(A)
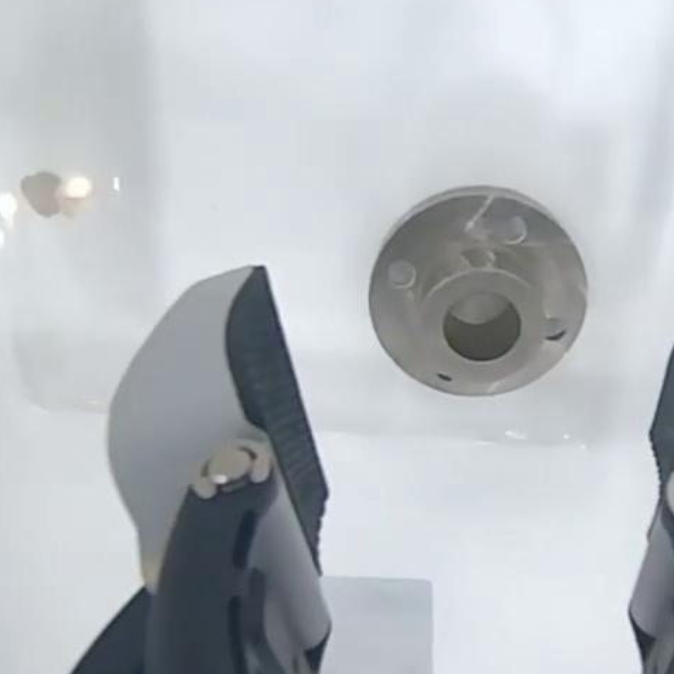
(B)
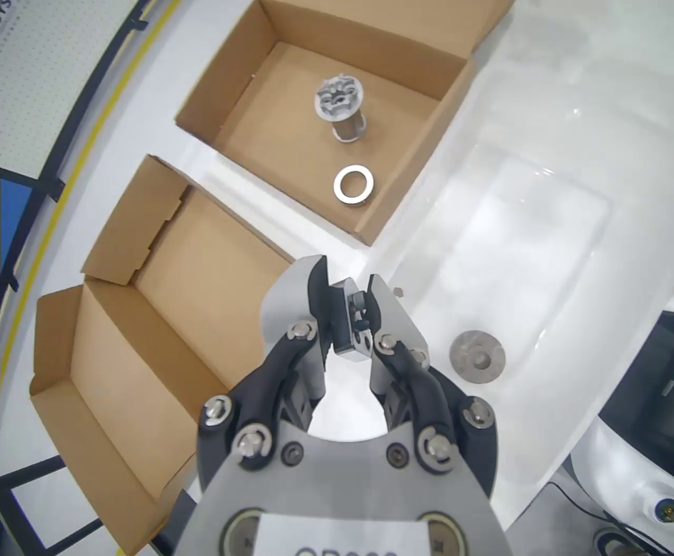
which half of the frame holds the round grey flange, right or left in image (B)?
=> Right
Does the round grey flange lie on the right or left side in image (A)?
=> Right
